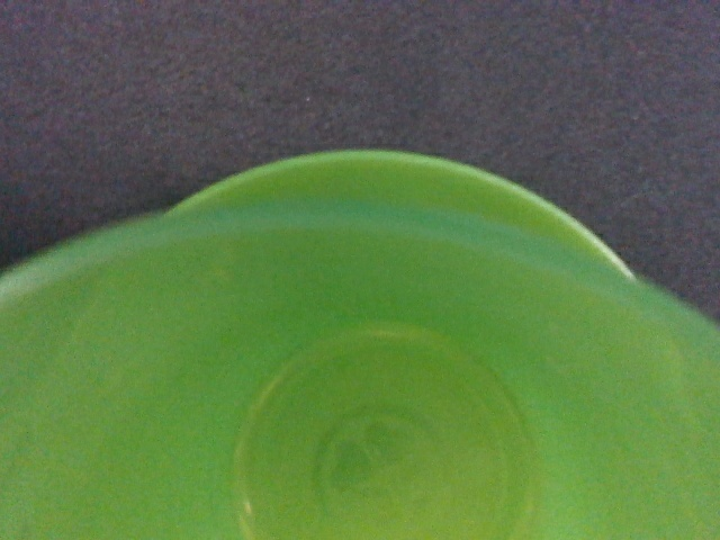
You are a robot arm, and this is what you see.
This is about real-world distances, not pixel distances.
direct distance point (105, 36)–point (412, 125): 7.7 centimetres
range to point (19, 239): 16.7 centimetres
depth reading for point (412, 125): 16.7 centimetres
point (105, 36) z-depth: 16.7 centimetres
